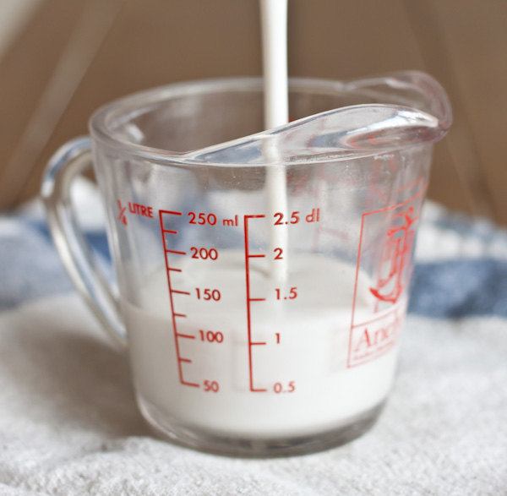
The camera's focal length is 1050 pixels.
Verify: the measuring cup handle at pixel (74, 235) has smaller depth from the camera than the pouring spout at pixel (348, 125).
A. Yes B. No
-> B. No
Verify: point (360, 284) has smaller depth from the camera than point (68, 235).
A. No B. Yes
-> B. Yes
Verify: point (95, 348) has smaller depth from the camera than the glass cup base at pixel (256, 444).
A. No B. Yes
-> A. No
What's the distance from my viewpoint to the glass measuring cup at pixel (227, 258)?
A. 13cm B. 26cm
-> B. 26cm
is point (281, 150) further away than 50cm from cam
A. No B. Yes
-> A. No
